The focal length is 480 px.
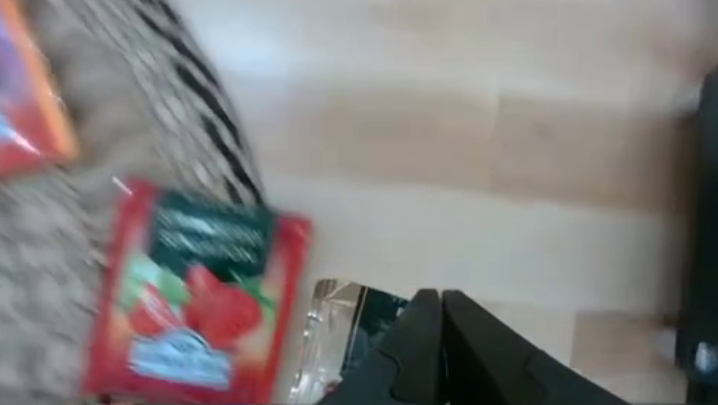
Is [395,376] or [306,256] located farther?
[306,256]

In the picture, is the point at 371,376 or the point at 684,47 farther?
the point at 684,47

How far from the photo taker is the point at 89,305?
0.589 feet

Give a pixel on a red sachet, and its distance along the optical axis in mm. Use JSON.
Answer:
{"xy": [194, 311], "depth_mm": 177}

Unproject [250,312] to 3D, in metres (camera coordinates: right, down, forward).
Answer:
(-0.040, 0.041, 0.179)

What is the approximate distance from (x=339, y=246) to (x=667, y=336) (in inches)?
5.76

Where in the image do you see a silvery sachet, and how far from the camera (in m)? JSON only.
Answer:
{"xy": [342, 320], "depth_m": 0.182}

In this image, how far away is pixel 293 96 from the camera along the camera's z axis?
18.7 cm

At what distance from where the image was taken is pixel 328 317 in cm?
18.2

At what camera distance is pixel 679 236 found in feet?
0.637

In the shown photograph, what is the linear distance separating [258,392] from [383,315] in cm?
5.4

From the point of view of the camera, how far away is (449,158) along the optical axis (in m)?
0.190

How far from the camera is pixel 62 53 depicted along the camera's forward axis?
6.90 inches

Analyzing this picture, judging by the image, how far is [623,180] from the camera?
7.63 inches

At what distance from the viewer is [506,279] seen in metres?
0.189

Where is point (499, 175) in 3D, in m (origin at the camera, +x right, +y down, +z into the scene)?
(0.057, -0.011, 0.191)

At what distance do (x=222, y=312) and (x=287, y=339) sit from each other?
1.01 inches

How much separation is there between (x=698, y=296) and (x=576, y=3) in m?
0.126

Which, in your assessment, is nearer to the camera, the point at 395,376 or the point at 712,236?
the point at 395,376
